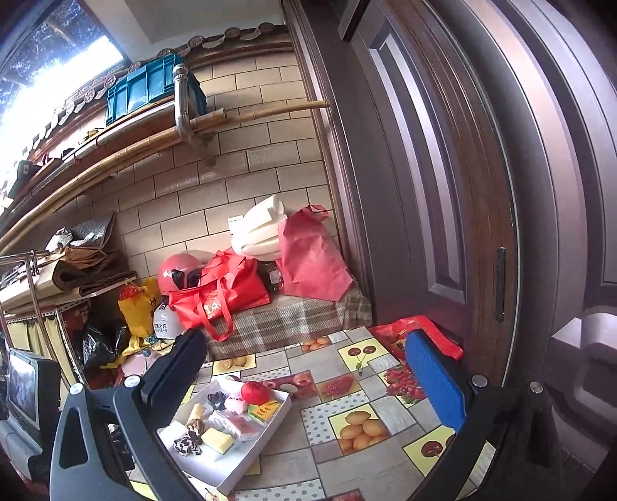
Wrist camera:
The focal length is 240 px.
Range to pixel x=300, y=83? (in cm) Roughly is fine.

112 centimetres

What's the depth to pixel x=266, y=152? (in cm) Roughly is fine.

116 centimetres

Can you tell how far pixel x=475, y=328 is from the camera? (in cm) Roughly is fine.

42 centimetres

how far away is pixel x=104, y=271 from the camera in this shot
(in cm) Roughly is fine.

86 centimetres

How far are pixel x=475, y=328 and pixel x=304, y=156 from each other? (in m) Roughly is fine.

1.12 metres

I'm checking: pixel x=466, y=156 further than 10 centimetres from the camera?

yes

